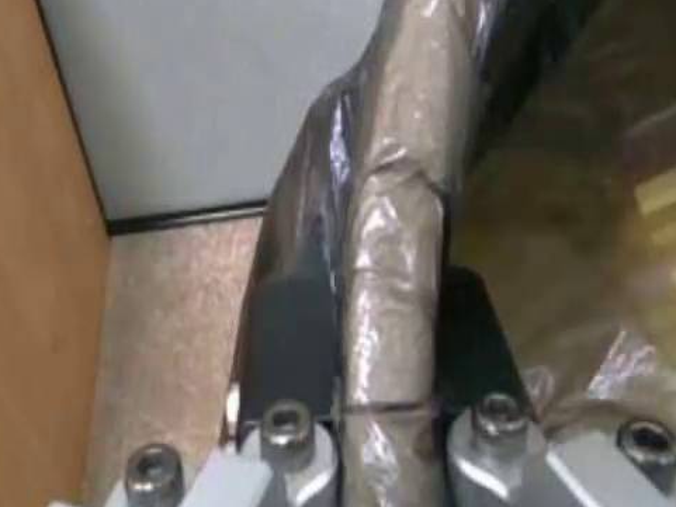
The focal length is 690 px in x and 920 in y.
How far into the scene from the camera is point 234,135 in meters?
0.67

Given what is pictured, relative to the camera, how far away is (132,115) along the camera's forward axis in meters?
0.65

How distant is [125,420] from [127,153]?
0.20 metres

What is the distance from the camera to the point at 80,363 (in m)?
0.61

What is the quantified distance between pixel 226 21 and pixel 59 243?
205 millimetres

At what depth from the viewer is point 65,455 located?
0.55 meters

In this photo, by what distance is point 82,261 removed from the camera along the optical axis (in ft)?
2.07

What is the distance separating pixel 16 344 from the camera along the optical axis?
1.572ft

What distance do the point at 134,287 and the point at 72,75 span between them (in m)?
0.17

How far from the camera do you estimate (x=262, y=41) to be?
0.60 m

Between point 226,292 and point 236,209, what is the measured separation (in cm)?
7.8

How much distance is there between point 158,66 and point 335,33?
163 mm

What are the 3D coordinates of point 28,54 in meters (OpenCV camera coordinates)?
(-0.251, -0.121, 0.538)

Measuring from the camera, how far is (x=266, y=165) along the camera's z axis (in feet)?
2.28

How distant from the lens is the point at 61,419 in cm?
54.8

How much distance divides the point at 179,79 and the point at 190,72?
0.01m

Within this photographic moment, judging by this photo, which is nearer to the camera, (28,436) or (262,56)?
(28,436)

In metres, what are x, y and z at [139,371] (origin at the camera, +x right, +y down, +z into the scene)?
(-0.189, 0.084, 0.644)

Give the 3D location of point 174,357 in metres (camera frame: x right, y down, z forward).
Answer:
(-0.156, 0.075, 0.649)
